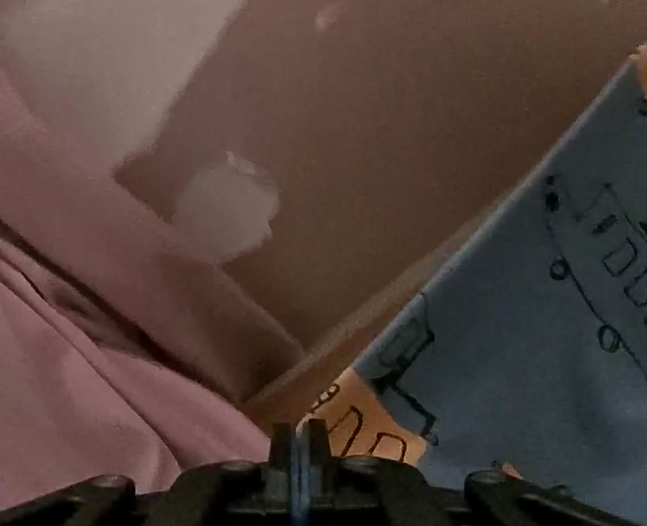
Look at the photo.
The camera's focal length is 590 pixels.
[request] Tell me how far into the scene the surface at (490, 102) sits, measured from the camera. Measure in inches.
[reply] 18.4 inches from the camera.
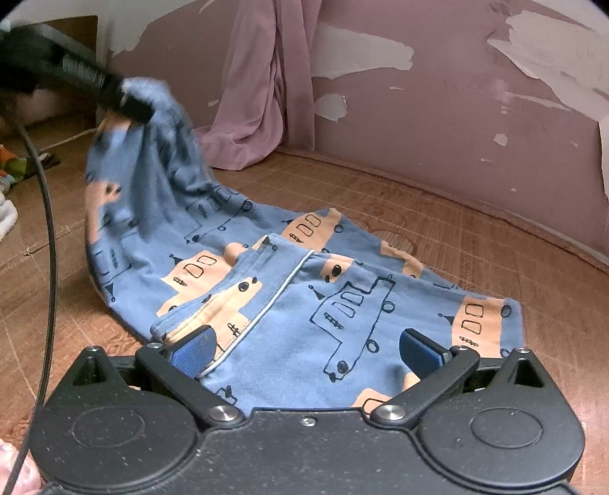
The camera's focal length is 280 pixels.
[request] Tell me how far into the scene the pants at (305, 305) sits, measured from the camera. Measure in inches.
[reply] 8.1 inches from the camera.
